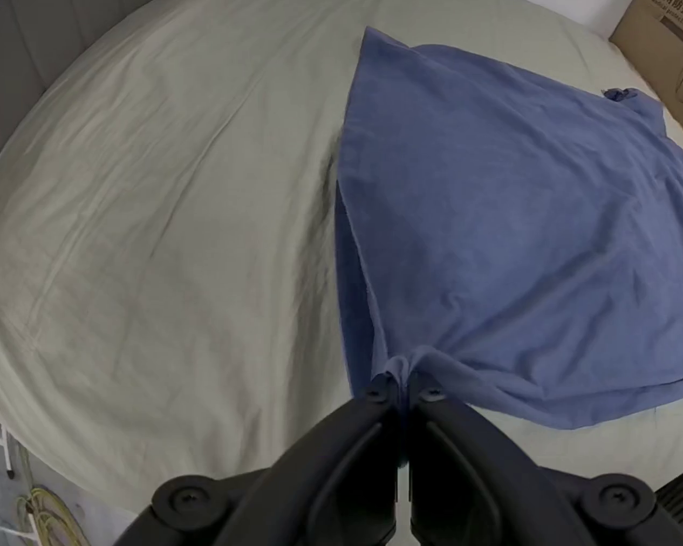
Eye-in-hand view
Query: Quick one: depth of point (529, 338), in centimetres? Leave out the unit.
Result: 19.1
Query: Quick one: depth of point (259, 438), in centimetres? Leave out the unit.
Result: 17.3
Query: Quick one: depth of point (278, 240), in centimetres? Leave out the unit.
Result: 22.3
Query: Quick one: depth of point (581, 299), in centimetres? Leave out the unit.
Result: 19.3
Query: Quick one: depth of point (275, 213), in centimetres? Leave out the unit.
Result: 23.1
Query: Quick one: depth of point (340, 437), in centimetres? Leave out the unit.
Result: 7.2
